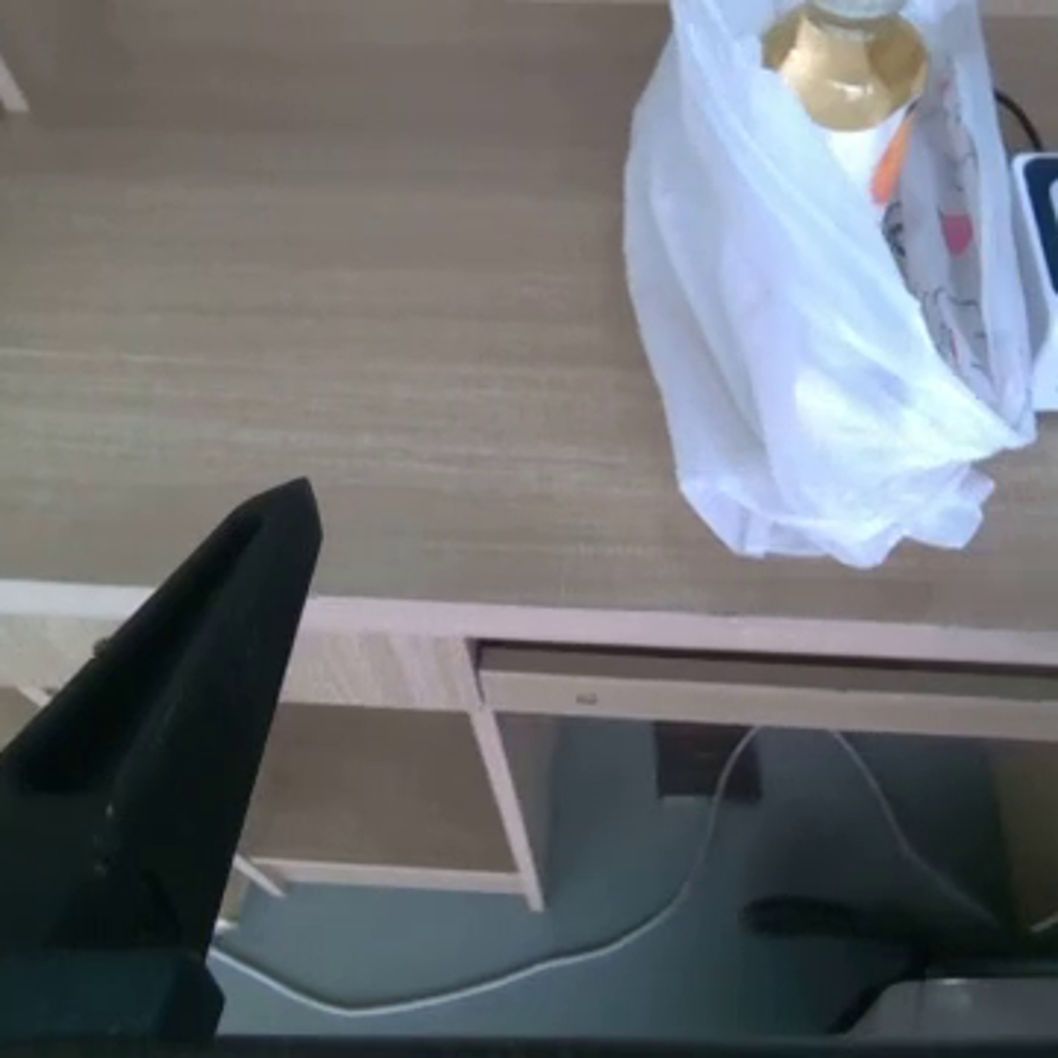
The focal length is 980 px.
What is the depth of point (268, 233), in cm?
50.6
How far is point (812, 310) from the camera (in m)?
0.319
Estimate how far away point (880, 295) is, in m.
0.306
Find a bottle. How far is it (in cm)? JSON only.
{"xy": [844, 48], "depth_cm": 35.1}
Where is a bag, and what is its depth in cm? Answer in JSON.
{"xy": [844, 383], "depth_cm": 31.8}
